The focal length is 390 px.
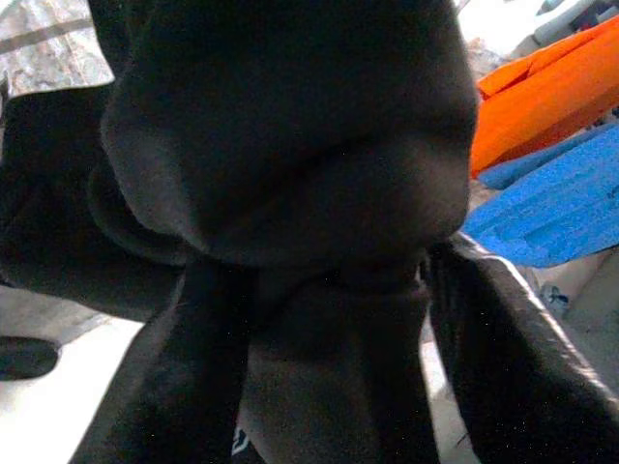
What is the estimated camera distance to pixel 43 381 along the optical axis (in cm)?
62.8

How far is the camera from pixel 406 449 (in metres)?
0.078

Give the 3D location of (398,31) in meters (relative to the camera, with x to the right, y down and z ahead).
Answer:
(0.014, -0.030, 0.060)

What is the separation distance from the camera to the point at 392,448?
8.0cm

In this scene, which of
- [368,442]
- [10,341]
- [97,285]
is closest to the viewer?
[368,442]

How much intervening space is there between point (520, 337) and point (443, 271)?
30 mm

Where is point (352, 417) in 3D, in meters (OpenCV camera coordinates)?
(0.009, 0.041, 0.085)

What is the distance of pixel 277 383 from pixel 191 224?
50 mm

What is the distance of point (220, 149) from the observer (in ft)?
0.205

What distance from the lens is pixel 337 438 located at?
89 mm

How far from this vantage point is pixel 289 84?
60mm

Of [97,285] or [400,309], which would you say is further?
[97,285]

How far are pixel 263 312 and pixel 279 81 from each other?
2.05 inches

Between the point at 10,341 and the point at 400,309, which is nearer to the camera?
the point at 400,309

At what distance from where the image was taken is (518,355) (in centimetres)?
6.0

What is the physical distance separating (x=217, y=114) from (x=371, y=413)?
0.218 ft

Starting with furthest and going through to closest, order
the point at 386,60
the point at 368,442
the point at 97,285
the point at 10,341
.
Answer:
the point at 10,341 > the point at 97,285 > the point at 368,442 > the point at 386,60

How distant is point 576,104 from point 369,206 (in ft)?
2.743

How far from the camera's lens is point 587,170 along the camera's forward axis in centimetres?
68.0

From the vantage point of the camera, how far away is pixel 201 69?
61 millimetres

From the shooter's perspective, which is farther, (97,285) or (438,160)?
(97,285)

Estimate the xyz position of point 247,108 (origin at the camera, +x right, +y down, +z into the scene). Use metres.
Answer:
(-0.010, -0.019, 0.061)

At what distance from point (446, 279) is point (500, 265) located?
0.013 meters
